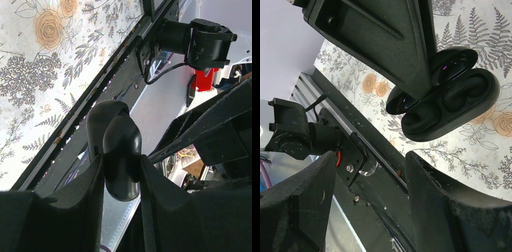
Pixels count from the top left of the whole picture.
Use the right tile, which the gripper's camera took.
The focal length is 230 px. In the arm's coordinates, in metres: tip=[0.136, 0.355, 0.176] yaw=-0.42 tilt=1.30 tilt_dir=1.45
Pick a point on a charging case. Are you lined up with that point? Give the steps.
Charging case: at (456, 107)
Going straight down, the gripper lands at: (479, 173)
Error right in the picture ≈ 0.051 m, ignoring height (the point only appears left of the landing spot because of the viewpoint)
Error up in the picture ≈ 0.026 m
Picture right, in the arm's axes = (cos(yaw), sin(yaw)) = (cos(-0.42), sin(-0.42)) = (0.913, -0.408)
Picture up, in the arm's axes = (-sin(yaw), cos(yaw)) = (0.408, 0.913)
Move = error right · picture right + error up · picture up = 0.051 · (0.913, -0.408) + 0.026 · (0.408, 0.913) = (0.057, 0.003) m
Goal = tip + move = (0.136, 0.355) + (0.057, 0.003) = (0.193, 0.358) m
Distance to move = √(0.057² + 0.003²) = 0.057 m
Lined up (within 0.02 m)? 0.057 ≥ 0.02, so no
